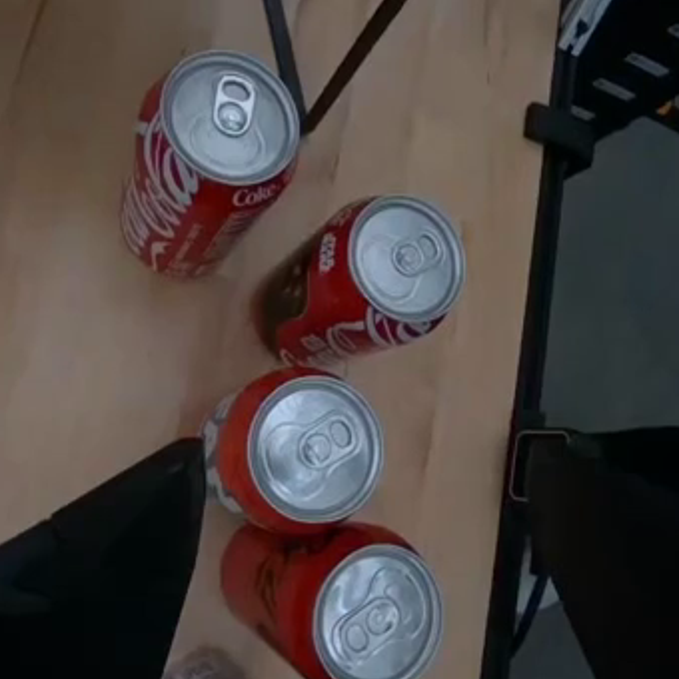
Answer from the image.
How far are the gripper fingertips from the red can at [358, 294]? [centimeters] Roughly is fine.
15
